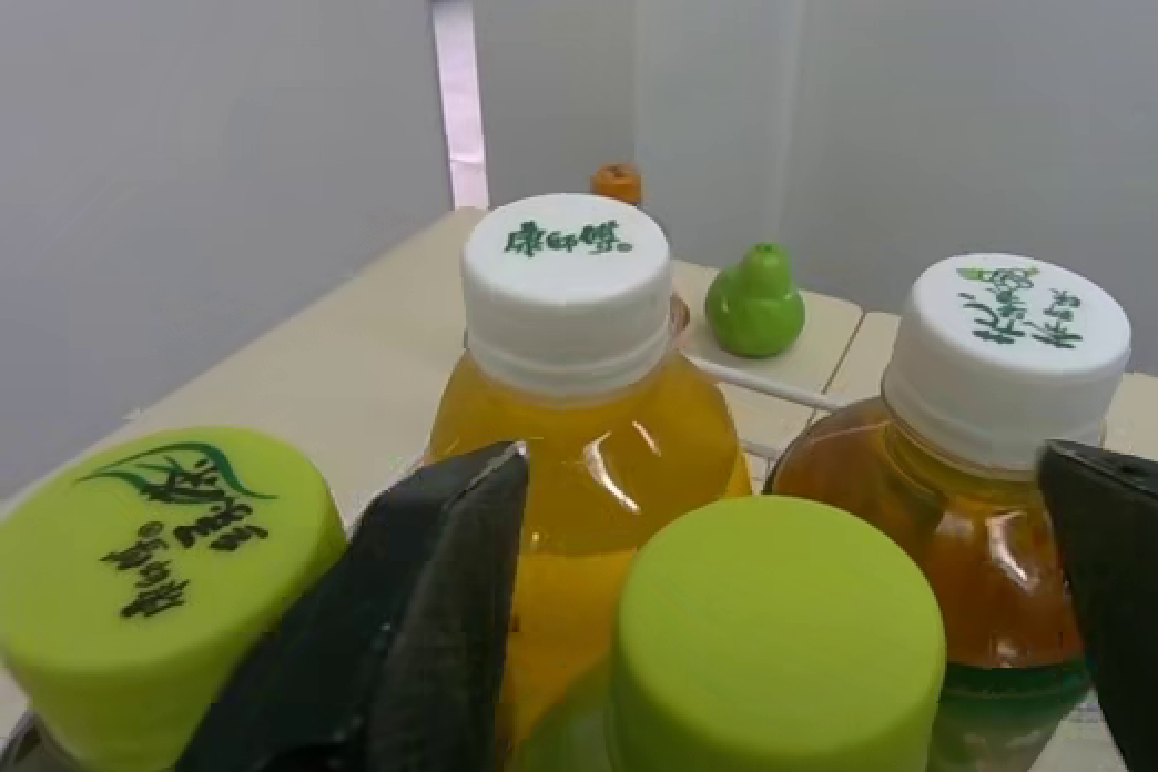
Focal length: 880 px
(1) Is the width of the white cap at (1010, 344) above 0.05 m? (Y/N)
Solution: N
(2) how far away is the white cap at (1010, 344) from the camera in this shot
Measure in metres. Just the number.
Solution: 0.116
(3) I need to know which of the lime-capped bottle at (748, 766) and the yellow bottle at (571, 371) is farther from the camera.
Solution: yellow bottle
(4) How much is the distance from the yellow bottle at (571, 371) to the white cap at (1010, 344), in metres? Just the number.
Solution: 0.062
